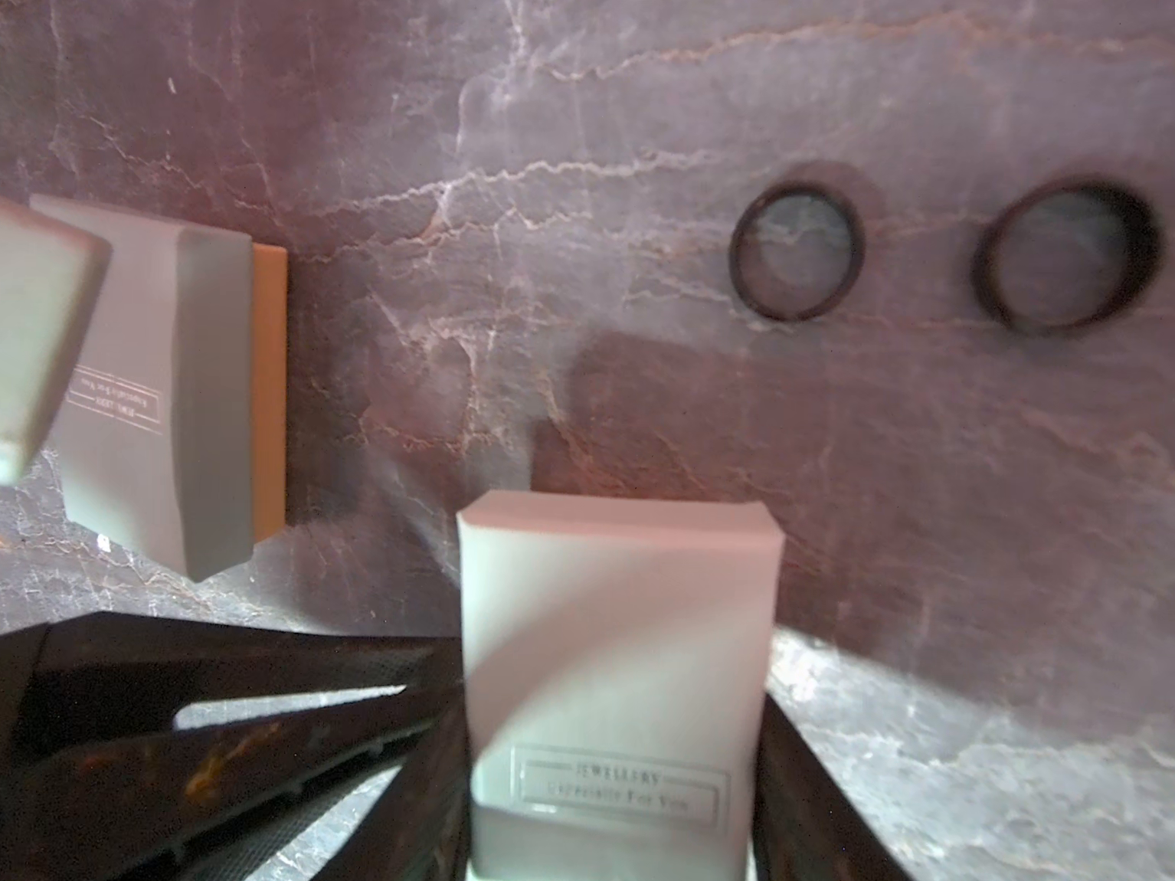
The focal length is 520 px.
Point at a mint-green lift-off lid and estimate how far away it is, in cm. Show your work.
Position in the image: (616, 622)
Edge pixels: (466, 697), (763, 697)
Apparent span = 763 - 466 = 297 px
Actual span: about 4.7 cm
Depth = focal length * actual span / apparent span = 520 * 4.7 / 297 = 8.2 cm
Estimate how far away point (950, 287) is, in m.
0.093
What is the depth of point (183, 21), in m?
0.134
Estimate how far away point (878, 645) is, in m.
0.108
